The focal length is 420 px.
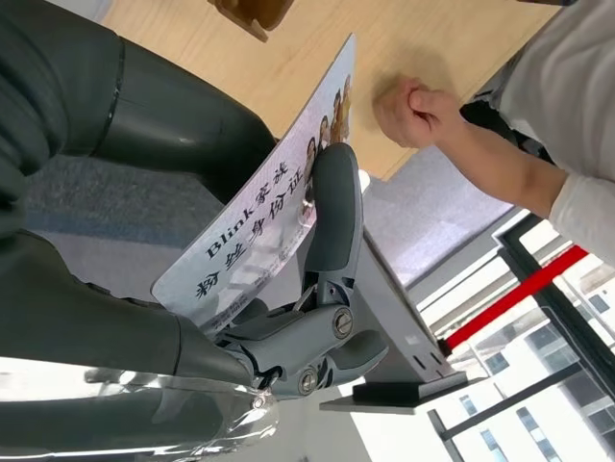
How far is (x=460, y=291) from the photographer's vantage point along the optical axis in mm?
3743

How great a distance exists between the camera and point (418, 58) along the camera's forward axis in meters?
0.492

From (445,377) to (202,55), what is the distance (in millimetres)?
1105

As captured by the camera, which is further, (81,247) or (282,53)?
(81,247)

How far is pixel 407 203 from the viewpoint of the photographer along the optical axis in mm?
2476

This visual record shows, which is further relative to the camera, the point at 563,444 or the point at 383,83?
the point at 563,444

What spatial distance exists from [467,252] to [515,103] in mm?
2893

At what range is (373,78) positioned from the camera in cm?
48.8

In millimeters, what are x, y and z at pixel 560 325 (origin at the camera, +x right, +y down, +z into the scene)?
(1868, 700, 3011)

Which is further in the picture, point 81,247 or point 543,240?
point 543,240

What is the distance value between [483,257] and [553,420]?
1302mm

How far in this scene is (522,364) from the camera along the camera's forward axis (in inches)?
127.84

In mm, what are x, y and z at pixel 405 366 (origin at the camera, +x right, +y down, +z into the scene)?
(271, 372, 1130)

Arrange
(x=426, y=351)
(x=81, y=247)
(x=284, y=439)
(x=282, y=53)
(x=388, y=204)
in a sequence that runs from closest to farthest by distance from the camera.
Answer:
1. (x=282, y=53)
2. (x=426, y=351)
3. (x=81, y=247)
4. (x=388, y=204)
5. (x=284, y=439)

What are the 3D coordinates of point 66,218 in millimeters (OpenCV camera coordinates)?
(-854, -42, 1466)

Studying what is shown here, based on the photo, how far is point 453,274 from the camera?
139.53 inches

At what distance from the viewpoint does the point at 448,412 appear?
3584 millimetres

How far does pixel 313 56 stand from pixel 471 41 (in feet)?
0.694

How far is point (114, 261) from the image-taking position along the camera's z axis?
1.746 meters

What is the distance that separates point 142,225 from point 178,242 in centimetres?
20.5

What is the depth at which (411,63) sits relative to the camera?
0.493 m

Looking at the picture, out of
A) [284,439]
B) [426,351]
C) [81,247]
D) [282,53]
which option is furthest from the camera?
[284,439]

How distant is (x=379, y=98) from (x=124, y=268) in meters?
1.606
